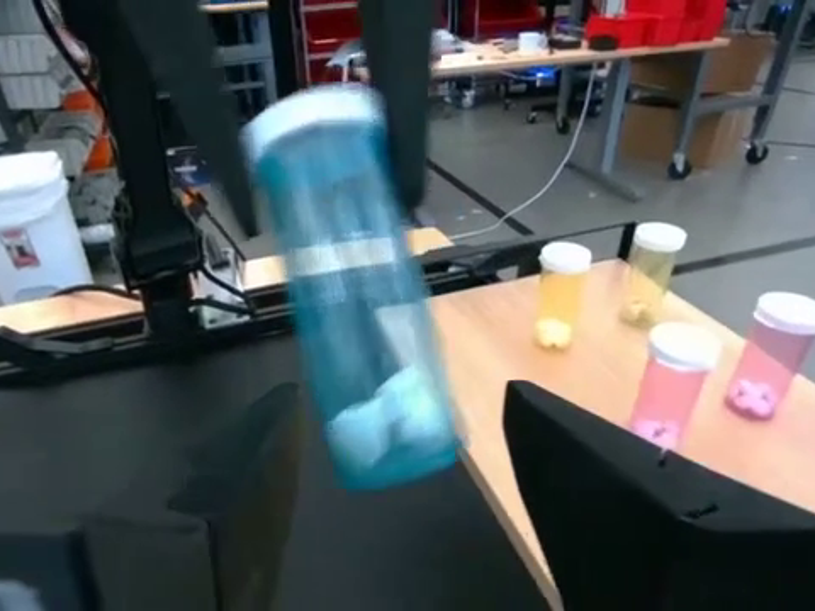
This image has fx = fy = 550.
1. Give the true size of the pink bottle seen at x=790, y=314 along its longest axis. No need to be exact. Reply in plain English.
Probably 6 centimetres.
